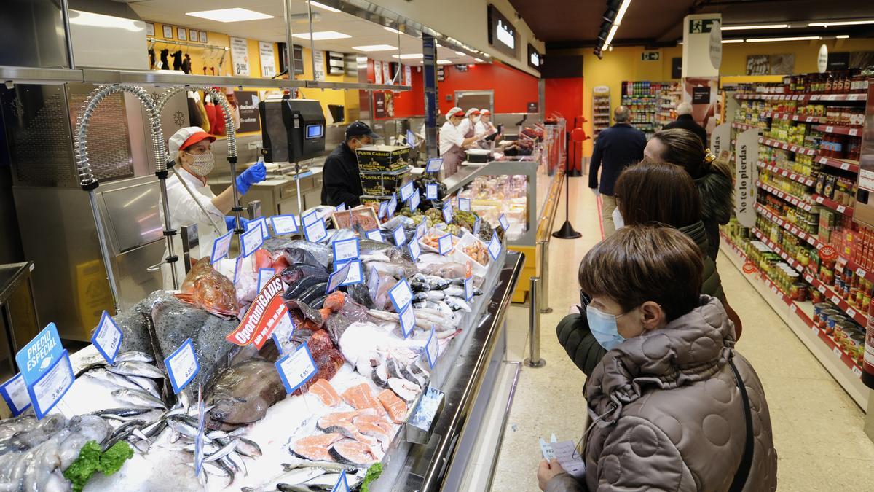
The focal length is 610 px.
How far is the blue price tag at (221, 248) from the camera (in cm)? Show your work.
Endpoints: (233, 233), (213, 265)
Physical span ≈ 14.6 cm
Span in the image = √((233 − 213)² + (265 − 233)²) = 38 px
Distance from the camera = focal length × physical span / span in the image = 610 × 14.6 / 38 = 234.4 cm
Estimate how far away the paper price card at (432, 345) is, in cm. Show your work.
Endpoints: (432, 326), (431, 369)
Physical span ≈ 14.3 cm
Span in the image = √((432 − 431)² + (369 − 326)²) = 43 px
Distance from the camera = focal length × physical span / span in the image = 610 × 14.3 / 43 = 202.9 cm
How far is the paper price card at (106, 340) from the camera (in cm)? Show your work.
Endpoints: (104, 310), (110, 364)
Physical span ≈ 13.8 cm
Span in the image = √((110 − 104)² + (364 − 310)²) = 54 px
Distance from the camera = focal length × physical span / span in the image = 610 × 13.8 / 54 = 155.9 cm
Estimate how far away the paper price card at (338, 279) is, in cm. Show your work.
Endpoints: (351, 262), (327, 292)
Physical span ≈ 14.7 cm
Span in the image = √((351 − 327)² + (292 − 262)²) = 38 px
Distance from the camera = focal length × physical span / span in the image = 610 × 14.7 / 38 = 236.0 cm
